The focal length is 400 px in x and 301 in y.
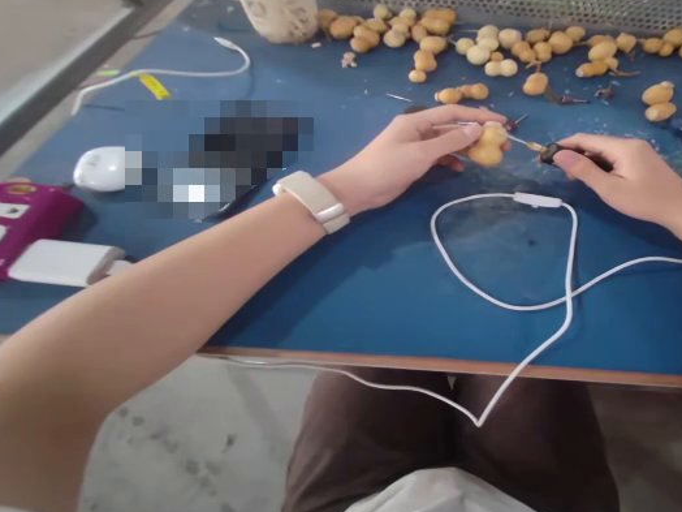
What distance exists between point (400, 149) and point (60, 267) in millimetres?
274

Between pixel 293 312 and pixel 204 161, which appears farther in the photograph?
pixel 204 161

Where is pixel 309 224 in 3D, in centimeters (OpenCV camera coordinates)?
(-2.3, -3.2, 32.6)

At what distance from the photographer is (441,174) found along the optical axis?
1.221 ft

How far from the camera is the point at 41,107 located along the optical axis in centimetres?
55.7

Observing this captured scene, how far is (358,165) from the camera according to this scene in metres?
0.31

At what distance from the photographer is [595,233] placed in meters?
0.32

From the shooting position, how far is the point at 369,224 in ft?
1.19

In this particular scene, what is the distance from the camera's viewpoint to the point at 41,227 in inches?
15.36

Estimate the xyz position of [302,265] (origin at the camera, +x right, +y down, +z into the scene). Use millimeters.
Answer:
(-28, 8, 355)

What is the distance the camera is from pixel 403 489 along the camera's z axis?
47.4 cm

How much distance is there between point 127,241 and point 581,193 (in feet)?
1.33

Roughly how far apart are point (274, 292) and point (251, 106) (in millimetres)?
279

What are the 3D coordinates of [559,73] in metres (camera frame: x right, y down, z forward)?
(0.264, -0.300, 0.421)

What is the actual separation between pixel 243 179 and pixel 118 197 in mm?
107

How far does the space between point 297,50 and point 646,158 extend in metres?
0.45

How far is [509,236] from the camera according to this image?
0.33 m

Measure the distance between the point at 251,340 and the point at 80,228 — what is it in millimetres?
205

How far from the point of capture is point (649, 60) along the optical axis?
41.1 centimetres
